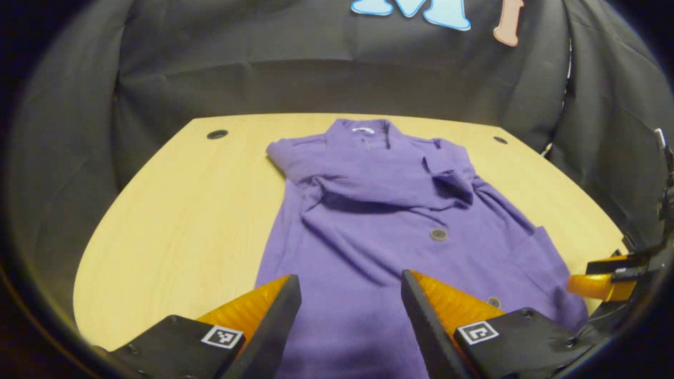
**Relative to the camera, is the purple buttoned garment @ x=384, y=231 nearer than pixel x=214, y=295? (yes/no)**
no

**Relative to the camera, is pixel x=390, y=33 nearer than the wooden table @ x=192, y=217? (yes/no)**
no

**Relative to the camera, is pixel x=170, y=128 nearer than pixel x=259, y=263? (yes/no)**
no

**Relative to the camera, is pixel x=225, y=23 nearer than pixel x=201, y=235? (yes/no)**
no

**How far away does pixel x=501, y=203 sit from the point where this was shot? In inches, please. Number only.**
12

